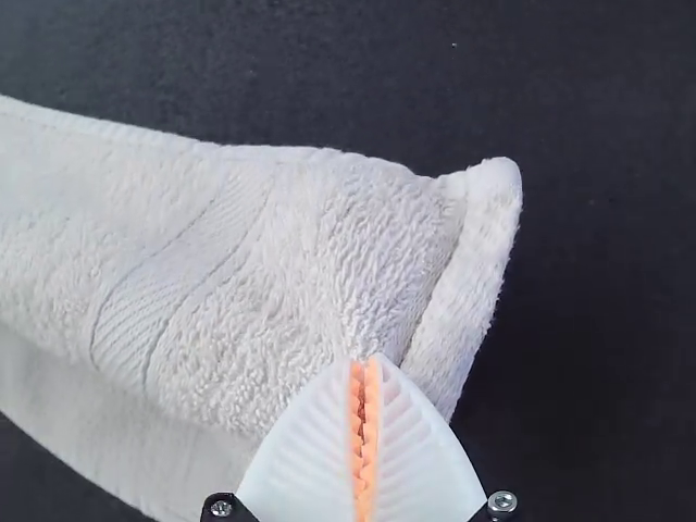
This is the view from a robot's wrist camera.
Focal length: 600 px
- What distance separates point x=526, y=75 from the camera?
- About 204 millimeters.
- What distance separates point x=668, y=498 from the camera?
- About 168 millimeters.
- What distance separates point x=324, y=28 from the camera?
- About 232 millimeters.
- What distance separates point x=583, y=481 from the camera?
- About 179 millimeters.
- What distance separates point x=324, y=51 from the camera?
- About 230 millimeters.
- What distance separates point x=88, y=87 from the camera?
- About 272 millimeters.
